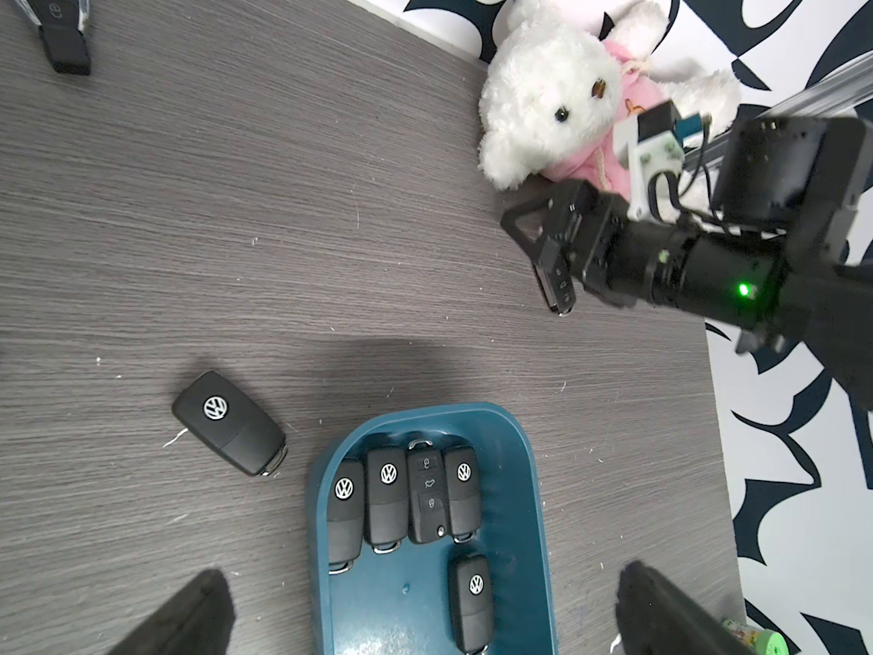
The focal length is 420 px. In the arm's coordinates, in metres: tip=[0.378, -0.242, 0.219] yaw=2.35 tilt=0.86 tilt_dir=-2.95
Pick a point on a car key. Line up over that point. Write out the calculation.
Car key: pixel (558, 294)
Where the gripper would land: (243, 507)
Offset right in the image ~ 0.221 m
Offset up in the image ~ 0.153 m
Image right, in the arm's axes = (cos(yaw), sin(yaw)) = (cos(2.35), sin(2.35)) = (-0.703, 0.711)
Image up, in the arm's axes = (-sin(yaw), cos(yaw)) = (-0.711, -0.703)
Move = offset right * image right + offset up * image up = 0.221 * (-0.703, 0.711) + 0.153 * (-0.711, -0.703) = (-0.264, 0.050) m
New position = tip + move = (0.378, -0.242) + (-0.264, 0.050) = (0.114, -0.192) m
Distance to move = sqrt((-0.264)**2 + 0.050**2) = 0.269 m
Already lined up (within 0.02 m)? 0.269 >= 0.02, so no
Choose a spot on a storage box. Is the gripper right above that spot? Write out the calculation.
Storage box: pixel (394, 650)
Where the gripper would land: (243, 507)
Offset right in the image ~ 0.109 m
Offset up in the image ~ -0.098 m
Image right, in the arm's axes = (cos(yaw), sin(yaw)) = (cos(2.35), sin(2.35)) = (-0.703, 0.711)
Image up, in the arm's axes = (-sin(yaw), cos(yaw)) = (-0.711, -0.703)
Move = offset right * image right + offset up * image up = 0.109 * (-0.703, 0.711) + (-0.098) * (-0.711, -0.703) = (-0.007, 0.146) m
New position = tip + move = (0.378, -0.242) + (-0.007, 0.146) = (0.371, -0.096) m
Distance to move = sqrt((-0.007)**2 + 0.146**2) = 0.146 m
Lined up (within 0.02 m)? 0.146 >= 0.02, so no
